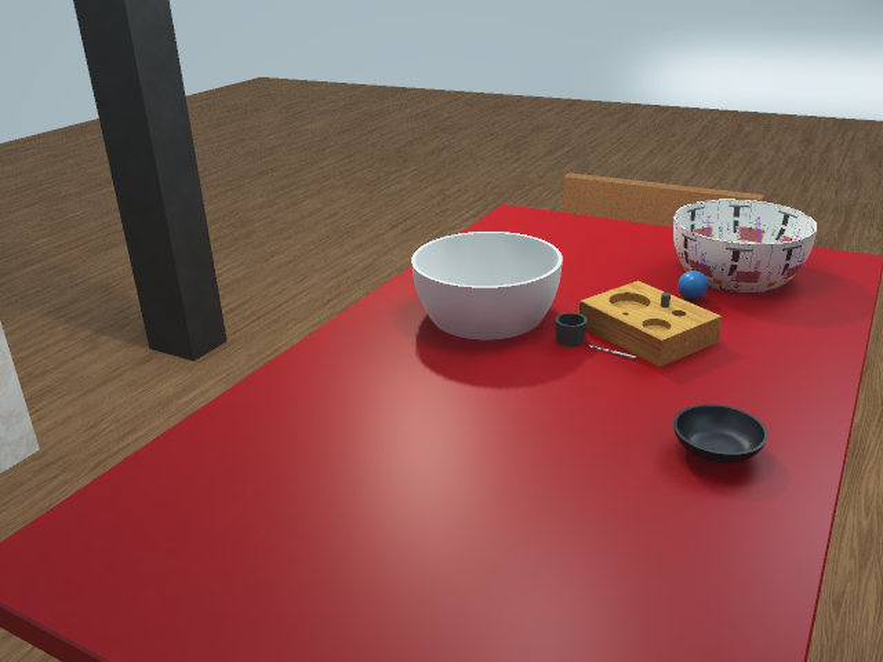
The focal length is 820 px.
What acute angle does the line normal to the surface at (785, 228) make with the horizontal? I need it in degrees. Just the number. 9
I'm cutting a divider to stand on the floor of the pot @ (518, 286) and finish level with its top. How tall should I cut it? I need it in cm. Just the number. 7.3
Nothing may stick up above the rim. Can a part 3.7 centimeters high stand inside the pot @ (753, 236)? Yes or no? Yes
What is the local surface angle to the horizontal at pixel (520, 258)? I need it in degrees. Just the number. 79
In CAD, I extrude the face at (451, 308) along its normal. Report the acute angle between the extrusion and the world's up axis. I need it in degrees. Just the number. 78
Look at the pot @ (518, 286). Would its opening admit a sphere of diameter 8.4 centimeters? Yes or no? Yes
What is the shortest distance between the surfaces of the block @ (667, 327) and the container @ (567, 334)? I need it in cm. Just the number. 1.4
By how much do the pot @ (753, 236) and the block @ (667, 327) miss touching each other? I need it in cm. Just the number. 9.1
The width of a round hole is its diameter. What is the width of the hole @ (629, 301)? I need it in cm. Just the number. 4.7
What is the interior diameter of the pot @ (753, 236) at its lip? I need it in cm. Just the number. 17.1
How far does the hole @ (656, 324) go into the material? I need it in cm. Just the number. 0.8
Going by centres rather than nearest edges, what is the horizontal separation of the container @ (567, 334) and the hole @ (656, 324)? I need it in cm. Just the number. 9.4
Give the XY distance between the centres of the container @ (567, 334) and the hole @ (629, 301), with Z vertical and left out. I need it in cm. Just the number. 7.8
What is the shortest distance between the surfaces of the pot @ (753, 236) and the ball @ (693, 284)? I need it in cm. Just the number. 1.3
